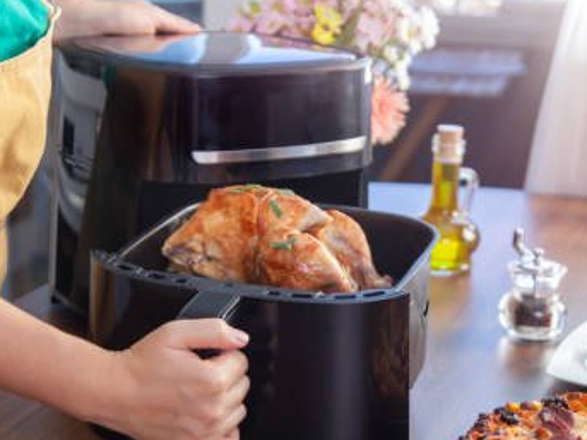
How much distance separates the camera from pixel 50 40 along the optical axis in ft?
3.94

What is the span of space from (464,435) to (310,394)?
0.13m

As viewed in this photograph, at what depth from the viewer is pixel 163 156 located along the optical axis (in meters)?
1.21

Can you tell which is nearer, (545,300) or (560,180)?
(545,300)

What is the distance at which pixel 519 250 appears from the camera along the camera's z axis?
1.41m

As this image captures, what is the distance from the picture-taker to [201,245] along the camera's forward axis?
107 centimetres

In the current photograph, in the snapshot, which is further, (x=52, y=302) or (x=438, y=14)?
(x=438, y=14)

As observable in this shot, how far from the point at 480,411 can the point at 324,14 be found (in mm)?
716

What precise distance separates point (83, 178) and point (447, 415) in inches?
17.4

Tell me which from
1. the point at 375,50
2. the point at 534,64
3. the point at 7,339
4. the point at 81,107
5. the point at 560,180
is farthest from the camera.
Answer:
the point at 534,64

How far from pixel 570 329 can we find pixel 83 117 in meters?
0.55

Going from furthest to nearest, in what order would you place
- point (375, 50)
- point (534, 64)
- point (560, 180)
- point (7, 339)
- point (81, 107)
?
point (534, 64) > point (560, 180) > point (375, 50) > point (81, 107) > point (7, 339)

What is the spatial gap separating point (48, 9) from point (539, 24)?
3.13 metres

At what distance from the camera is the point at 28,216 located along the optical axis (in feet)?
11.9

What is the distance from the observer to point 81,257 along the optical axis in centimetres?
131

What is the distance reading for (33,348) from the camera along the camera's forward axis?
3.00 ft

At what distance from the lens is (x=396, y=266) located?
120cm

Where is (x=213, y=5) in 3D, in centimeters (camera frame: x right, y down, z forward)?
(-19, -50, 300)

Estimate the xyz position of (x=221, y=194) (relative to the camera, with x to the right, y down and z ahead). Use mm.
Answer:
(-62, -22, 1110)

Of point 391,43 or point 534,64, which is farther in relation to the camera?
point 534,64

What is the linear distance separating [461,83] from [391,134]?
247 centimetres

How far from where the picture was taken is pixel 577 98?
91.4 inches

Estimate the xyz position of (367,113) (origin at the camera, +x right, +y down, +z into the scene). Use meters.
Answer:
(0.07, -0.11, 1.31)
